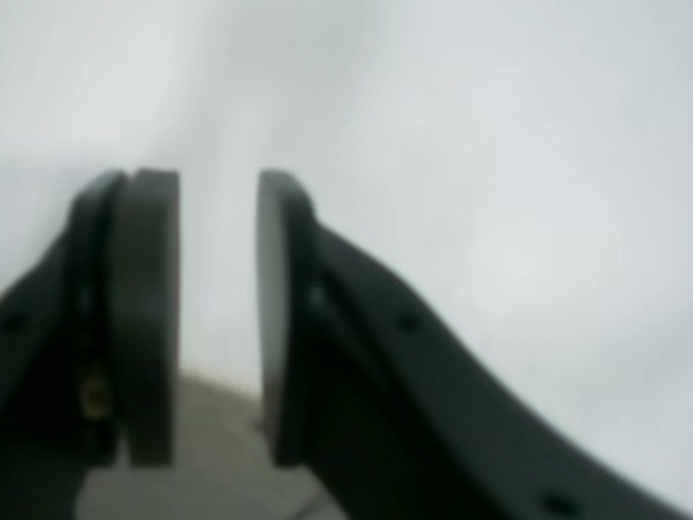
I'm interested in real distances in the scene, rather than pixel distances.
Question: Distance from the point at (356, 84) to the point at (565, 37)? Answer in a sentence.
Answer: From the point at (565, 37) to the point at (356, 84) it is 2.1 in.

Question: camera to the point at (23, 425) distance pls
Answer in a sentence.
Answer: The camera is separated from the point at (23, 425) by 2.7 in.

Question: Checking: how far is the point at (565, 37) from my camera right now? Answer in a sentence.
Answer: Seen from the camera, the point at (565, 37) lies at a depth of 7.3 in.

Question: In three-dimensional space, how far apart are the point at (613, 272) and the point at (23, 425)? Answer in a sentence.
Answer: Measured point to point, the point at (613, 272) and the point at (23, 425) are 6.4 in apart.

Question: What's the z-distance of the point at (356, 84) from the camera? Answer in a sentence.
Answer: The distance from the camera to the point at (356, 84) is 6.8 in.

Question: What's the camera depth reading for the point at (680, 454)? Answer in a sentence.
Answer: By my estimate, the point at (680, 454) is 8.1 in from the camera.

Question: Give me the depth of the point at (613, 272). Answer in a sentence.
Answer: In camera coordinates, the point at (613, 272) has a depth of 7.7 in.

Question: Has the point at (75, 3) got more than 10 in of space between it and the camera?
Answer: No

